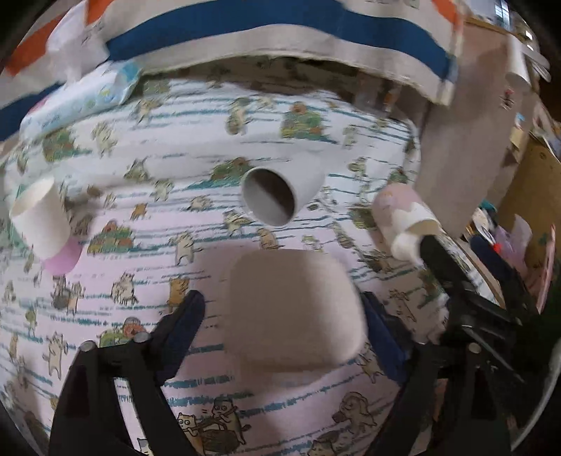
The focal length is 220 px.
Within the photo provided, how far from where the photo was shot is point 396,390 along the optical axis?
0.462 feet

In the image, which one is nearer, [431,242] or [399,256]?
[431,242]

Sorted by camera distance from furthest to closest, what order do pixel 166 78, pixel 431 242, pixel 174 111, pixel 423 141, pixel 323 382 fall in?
pixel 423 141 > pixel 166 78 > pixel 174 111 > pixel 323 382 > pixel 431 242

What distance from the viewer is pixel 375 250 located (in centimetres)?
28.7

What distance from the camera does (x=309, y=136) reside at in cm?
31.6

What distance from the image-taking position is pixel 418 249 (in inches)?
4.76

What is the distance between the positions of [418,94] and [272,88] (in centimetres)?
34.0

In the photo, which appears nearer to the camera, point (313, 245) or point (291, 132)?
point (313, 245)

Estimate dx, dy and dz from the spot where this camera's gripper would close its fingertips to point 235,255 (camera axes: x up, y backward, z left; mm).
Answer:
(11, -112, 50)

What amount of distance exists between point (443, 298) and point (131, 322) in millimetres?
383

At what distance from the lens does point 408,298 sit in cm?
22.8

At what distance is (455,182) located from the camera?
12.77 inches

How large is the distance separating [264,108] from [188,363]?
31.5 cm

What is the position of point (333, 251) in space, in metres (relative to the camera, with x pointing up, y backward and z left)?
(-0.021, -0.267, -0.069)

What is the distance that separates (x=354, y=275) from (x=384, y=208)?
109 millimetres

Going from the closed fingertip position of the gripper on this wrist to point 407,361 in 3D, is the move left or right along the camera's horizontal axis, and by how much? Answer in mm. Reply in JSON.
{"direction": "right", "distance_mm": 46}

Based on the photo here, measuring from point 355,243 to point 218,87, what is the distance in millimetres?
329

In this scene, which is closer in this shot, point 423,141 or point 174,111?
point 174,111

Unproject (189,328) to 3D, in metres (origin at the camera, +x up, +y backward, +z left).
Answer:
(-0.044, -0.087, 0.042)

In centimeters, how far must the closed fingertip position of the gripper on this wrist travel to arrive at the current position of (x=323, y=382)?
10.1

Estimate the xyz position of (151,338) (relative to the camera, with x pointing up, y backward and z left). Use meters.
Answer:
(-0.041, -0.068, 0.051)

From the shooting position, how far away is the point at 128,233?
0.235 meters

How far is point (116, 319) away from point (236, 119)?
28.1 cm

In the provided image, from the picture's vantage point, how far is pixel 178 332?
0.256ft

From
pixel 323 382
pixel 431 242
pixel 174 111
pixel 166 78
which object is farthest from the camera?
pixel 166 78

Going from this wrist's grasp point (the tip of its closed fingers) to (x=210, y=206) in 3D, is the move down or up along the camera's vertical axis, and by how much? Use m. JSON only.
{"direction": "up", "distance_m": 0.074}

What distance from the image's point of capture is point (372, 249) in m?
0.288
